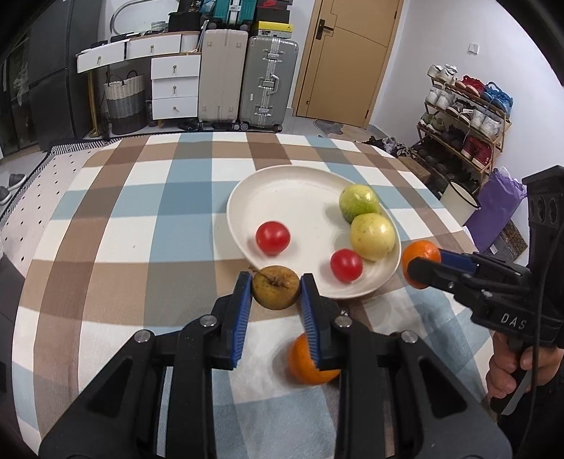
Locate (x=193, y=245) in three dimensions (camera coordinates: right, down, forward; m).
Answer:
(-0.111, 0.020, 0.262)

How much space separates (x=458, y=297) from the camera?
0.142 meters

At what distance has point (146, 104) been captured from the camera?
1.671 metres

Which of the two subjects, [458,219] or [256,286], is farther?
[458,219]

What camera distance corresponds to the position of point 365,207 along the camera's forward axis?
30.6cm

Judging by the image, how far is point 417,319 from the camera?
0.243 m

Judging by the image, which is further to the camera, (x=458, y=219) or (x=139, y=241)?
(x=458, y=219)

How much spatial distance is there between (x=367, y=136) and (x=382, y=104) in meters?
0.629

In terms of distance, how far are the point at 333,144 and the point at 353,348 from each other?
602 mm

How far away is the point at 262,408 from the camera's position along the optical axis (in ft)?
0.492

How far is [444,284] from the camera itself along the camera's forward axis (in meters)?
0.151

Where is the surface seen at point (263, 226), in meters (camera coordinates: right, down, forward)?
(-0.021, -0.003, 0.258)

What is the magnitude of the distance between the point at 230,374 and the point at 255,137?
1.655 feet

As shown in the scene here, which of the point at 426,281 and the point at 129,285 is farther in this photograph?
the point at 129,285

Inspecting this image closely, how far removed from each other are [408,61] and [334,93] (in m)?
1.211

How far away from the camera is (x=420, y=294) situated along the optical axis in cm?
27.3

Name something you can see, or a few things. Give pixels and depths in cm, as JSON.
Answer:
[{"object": "brown russet fruit", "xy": [276, 293], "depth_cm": 11.6}, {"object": "bench", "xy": [103, 220], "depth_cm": 25.0}, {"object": "white plate", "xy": [304, 198], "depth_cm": 36.3}]

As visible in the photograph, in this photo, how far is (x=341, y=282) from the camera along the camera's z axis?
0.262 meters
